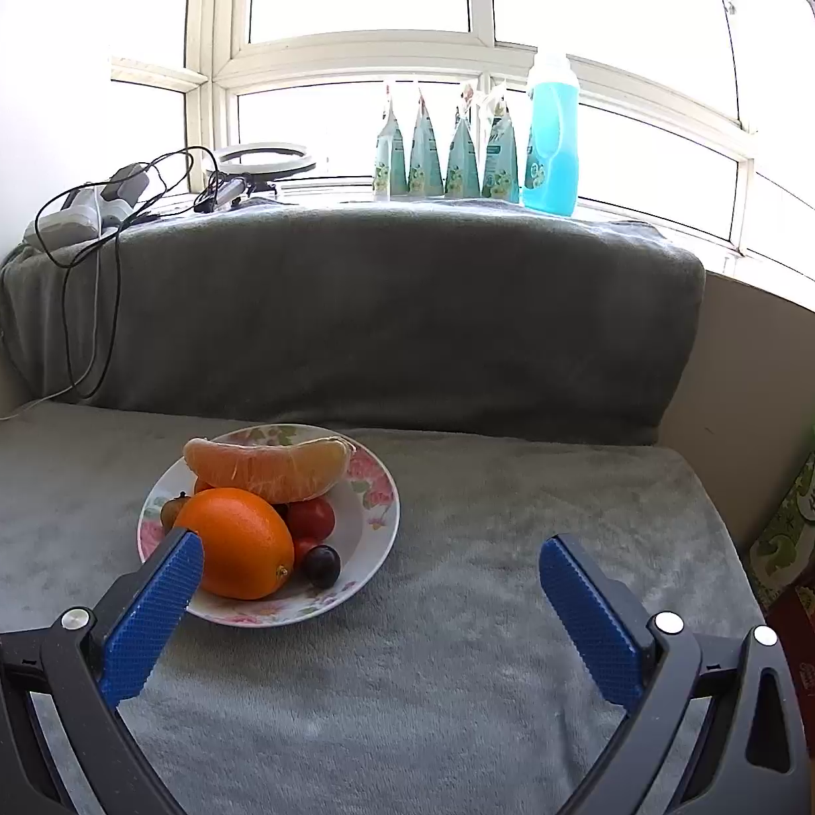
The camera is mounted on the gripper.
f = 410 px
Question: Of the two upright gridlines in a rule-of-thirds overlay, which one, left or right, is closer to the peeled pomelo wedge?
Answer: Left

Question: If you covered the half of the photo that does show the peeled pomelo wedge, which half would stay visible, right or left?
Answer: Right

